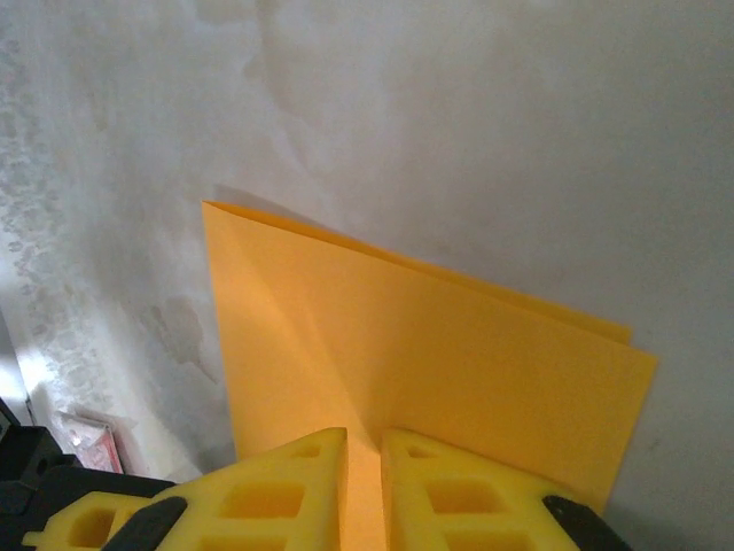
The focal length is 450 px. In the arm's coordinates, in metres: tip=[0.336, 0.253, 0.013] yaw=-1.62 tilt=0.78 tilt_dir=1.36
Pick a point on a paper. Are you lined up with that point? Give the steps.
Paper: pixel (348, 333)
Going straight down, the gripper lands at: (377, 445)
Offset right in the picture: about -0.008 m
Offset up in the picture: about 0.025 m
Picture right, in the arm's axes = (cos(yaw), sin(yaw)) = (cos(-1.62), sin(-1.62)) = (-0.049, -0.999)
Picture up, in the arm's axes = (-sin(yaw), cos(yaw)) = (0.999, -0.049)
Move = offset right * picture right + offset up * picture up = -0.008 * (-0.049, -0.999) + 0.025 * (0.999, -0.049) = (0.025, 0.007) m
Goal = tip + move = (0.336, 0.253) + (0.025, 0.007) = (0.361, 0.260) m
Distance to move = sqrt(0.025^2 + 0.007^2) = 0.026 m
Lined up (within 0.02 m)? 0.026 >= 0.02, so no
